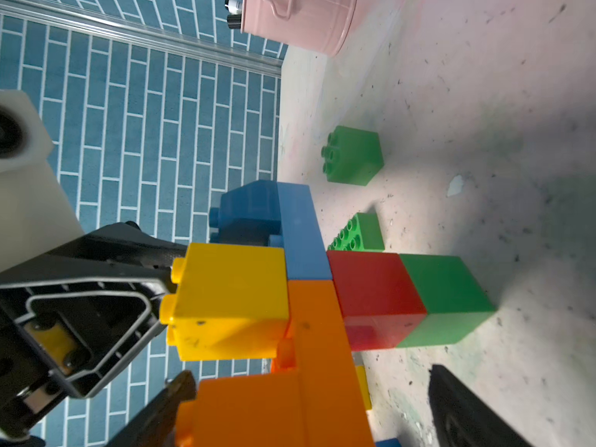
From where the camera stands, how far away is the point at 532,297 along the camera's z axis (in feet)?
0.34

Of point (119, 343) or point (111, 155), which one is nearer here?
point (119, 343)

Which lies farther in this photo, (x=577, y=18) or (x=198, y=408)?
(x=577, y=18)

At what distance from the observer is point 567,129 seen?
0.10 meters

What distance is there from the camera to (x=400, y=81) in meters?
0.20

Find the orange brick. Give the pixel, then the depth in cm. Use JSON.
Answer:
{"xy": [272, 414], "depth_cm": 6.6}

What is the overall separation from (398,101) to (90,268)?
215 millimetres

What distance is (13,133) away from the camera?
0.413 feet

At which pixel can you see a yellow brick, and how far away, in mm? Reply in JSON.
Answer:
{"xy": [232, 295], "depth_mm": 92}

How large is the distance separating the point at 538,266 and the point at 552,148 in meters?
0.04

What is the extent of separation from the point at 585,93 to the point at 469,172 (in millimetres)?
49

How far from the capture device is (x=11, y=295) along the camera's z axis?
0.379 ft

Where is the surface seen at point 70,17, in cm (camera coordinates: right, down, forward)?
(-54.2, -45.8, 65.2)

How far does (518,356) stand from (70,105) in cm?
90.7

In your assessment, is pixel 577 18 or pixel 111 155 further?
pixel 111 155

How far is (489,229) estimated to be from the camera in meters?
0.12

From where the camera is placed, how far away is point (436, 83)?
0.535ft

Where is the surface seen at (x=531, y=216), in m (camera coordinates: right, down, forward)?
(0.098, -0.003, 0.105)

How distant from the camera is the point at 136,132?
2.275ft
